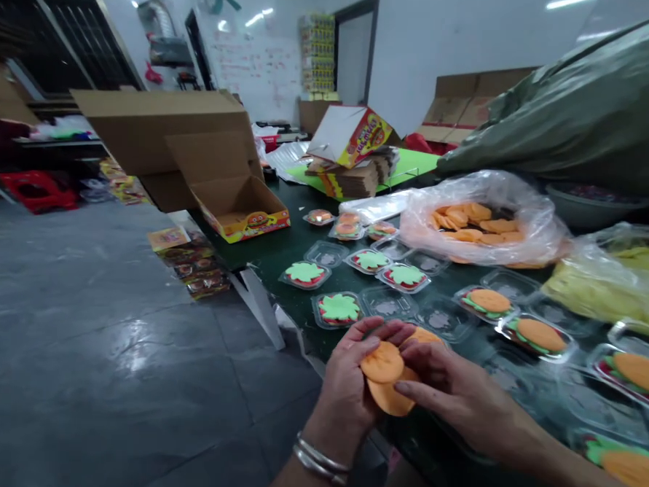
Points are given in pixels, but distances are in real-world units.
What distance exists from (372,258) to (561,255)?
40.8 cm

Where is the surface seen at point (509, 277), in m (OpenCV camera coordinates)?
(0.387, 0.094, 0.485)

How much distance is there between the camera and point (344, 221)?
66.4cm

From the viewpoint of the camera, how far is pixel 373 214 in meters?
0.750

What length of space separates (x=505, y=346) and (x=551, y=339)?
66mm

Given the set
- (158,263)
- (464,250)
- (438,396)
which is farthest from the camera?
(158,263)

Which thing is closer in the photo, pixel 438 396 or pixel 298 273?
pixel 438 396

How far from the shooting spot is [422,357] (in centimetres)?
24.5

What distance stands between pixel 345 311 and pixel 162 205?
0.775 m

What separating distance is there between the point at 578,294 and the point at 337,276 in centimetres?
45.8

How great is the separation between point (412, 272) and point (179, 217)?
164.3 centimetres

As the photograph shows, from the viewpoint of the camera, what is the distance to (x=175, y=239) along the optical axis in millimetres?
1130

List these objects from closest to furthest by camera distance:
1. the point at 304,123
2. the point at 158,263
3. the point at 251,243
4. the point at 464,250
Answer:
the point at 464,250 < the point at 251,243 < the point at 158,263 < the point at 304,123

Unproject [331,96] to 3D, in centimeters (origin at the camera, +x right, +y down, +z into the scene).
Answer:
(8.4, -247.7, 302.8)

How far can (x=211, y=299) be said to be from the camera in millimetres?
1361

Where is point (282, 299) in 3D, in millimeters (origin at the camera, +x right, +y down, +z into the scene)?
(-82, 144, 448)

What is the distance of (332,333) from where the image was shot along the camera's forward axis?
36.9 cm

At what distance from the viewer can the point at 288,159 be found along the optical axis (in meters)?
1.397

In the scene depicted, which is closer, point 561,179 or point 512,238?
point 512,238

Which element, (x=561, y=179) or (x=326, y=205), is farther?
(x=326, y=205)

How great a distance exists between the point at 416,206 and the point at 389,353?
464 mm

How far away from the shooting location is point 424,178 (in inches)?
41.29

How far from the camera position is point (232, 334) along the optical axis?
1143 mm
